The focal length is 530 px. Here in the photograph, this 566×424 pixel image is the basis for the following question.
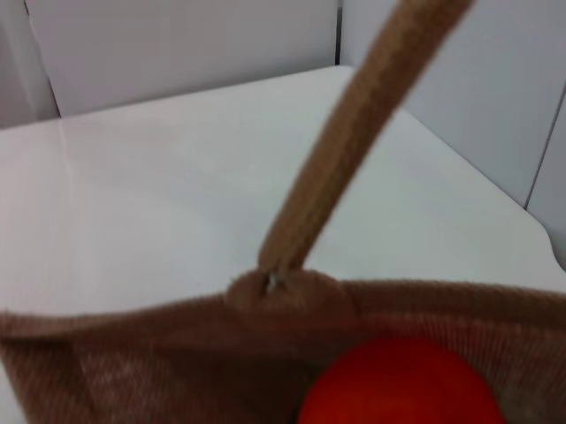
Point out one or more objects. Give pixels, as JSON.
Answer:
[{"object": "strap", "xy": [355, 132]}, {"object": "orange", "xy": [403, 384]}]

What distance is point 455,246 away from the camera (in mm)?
464

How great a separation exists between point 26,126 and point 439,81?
1.579ft

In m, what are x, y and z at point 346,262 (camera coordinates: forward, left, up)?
(0.452, -0.048, -0.042)

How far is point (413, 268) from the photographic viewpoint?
0.445 metres

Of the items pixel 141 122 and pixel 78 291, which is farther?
pixel 141 122

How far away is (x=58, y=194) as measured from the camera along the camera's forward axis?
1.761 feet

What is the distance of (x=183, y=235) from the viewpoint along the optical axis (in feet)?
1.592

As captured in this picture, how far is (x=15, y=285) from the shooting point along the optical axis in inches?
17.35

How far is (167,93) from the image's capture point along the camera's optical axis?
2.342ft

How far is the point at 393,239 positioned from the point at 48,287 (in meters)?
0.291

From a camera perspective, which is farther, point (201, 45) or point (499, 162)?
point (201, 45)

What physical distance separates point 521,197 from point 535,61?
0.125 m

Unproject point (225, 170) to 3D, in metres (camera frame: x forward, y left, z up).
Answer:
(0.565, 0.068, 0.046)

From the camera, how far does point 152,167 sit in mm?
572

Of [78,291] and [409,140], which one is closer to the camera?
[78,291]

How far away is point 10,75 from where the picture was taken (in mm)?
634

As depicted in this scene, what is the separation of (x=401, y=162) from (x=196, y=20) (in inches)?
12.61
